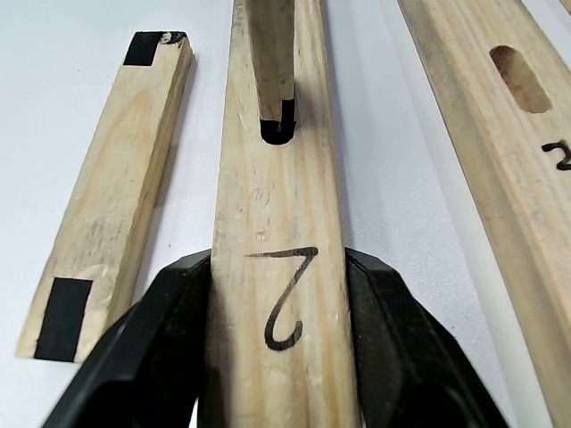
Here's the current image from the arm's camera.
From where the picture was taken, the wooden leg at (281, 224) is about 3.3 in away.
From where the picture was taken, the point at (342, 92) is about 5.6 in away.
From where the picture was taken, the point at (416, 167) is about 4.9 in away.
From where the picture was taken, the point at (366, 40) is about 6.1 in away.
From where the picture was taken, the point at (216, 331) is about 2.9 in away.
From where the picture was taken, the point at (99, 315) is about 3.5 in away.
